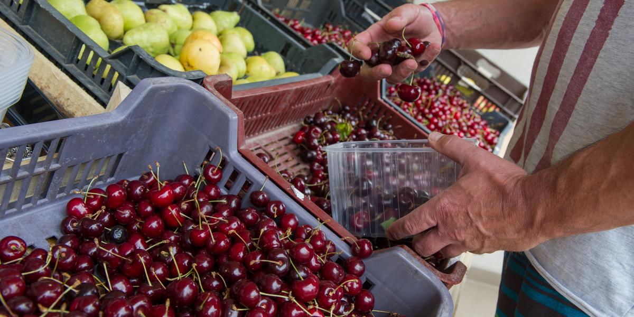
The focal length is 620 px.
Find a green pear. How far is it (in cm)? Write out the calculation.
Location: (148, 38)
Opposite edges: (126, 34), (168, 42)
Size in the image = √((168 - 126)² + (42 - 34)²) = 43 px
True size ≈ 7.5 cm
Depth = focal length × true size / size in the image = 620 × 7.5 / 43 = 108.1 cm
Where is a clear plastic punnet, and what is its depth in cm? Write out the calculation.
Location: (383, 181)
Opposite edges: (332, 195), (476, 143)
Size in the image = √((476 - 332)² + (195 - 143)²) = 153 px
True size ≈ 20.5 cm
Depth = focal length × true size / size in the image = 620 × 20.5 / 153 = 83.1 cm
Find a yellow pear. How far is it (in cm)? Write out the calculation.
Location: (200, 56)
Opposite edges: (180, 50), (219, 63)
Size in the image = √((219 - 180)² + (63 - 50)²) = 41 px
True size ≈ 6.9 cm
Depth = focal length × true size / size in the image = 620 × 6.9 / 41 = 104.3 cm
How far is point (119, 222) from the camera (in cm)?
74.9
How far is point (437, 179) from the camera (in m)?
0.838
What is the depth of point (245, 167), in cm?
80.0
